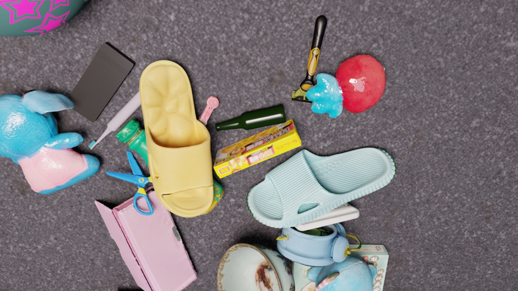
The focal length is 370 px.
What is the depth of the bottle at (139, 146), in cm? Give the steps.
Opposite edges: (124, 125), (218, 203)
Actual size across the line of sight ≈ 21.7 cm
Size in pixels = √((218 − 124)² + (203 − 125)²) = 122 px
Depth = focal length × actual size ÷ size in pixels = 370 × 21.7 ÷ 122 = 65.8 cm
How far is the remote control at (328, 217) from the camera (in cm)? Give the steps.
Opposite edges: (294, 227), (359, 211)
Actual size across the line of sight ≈ 12.5 cm
Size in pixels = √((359 − 294)² + (227 − 211)²) = 67 px
Depth = focal length × actual size ÷ size in pixels = 370 × 12.5 ÷ 67 = 69.0 cm
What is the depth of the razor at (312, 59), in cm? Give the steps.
Opposite edges: (318, 17), (301, 101)
Actual size across the line of sight ≈ 14.3 cm
Size in pixels = √((318 − 301)² + (101 − 17)²) = 86 px
Depth = focal length × actual size ÷ size in pixels = 370 × 14.3 ÷ 86 = 61.5 cm
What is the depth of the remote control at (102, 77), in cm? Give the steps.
Opposite edges: (121, 51), (78, 113)
Actual size across the line of sight ≈ 12.6 cm
Size in pixels = √((121 − 78)² + (113 − 51)²) = 75 px
Depth = focal length × actual size ÷ size in pixels = 370 × 12.6 ÷ 75 = 62.2 cm
